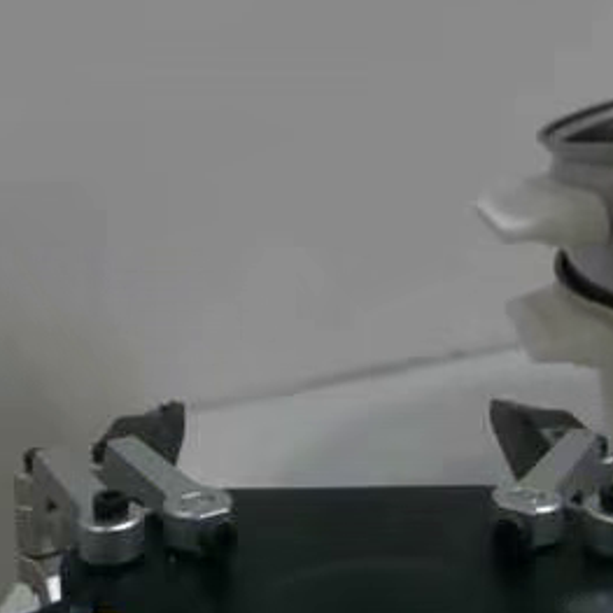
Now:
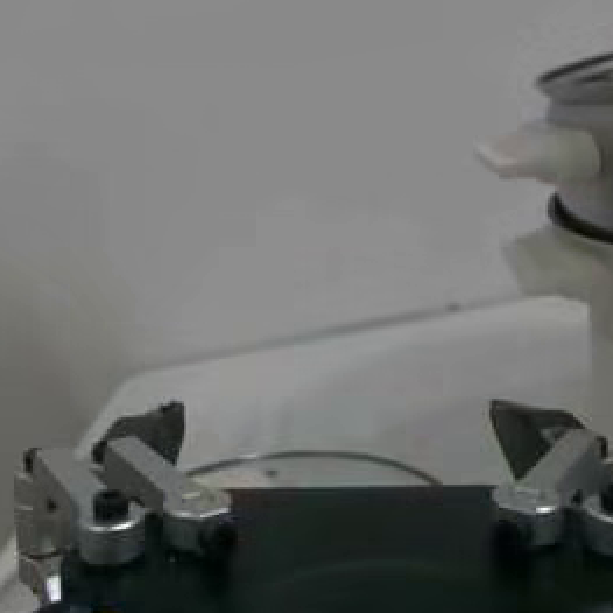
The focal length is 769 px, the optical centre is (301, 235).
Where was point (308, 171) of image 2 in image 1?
[308, 215]
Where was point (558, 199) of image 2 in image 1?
[565, 257]
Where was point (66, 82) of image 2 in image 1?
[61, 127]
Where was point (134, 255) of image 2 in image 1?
[130, 301]
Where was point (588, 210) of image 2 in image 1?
[597, 273]
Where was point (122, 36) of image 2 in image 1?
[117, 80]
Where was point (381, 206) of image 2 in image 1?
[382, 250]
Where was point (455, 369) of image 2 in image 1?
[461, 422]
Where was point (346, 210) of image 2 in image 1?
[346, 255]
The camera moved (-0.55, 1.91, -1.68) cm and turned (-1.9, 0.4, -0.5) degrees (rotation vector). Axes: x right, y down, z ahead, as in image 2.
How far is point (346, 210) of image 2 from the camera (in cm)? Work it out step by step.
Same point in image 1: (346, 255)
Lens distortion: small
Corrected for the turn = (346, 255) rotated by (1.9, -0.4, 0.5) degrees = (341, 230)
Parallax in y = 230 - 210 = 20 px
Pixels from centre = 230 - 235 = -5 px
Depth = (focal length * move down - pixels from centre * move ahead) / parallax = (769 * 1.91 - (-5) * (-1.68)) / 20 = (1468.79 - 8.4) / 20 = 1460.39 / 20 = 73.0 cm
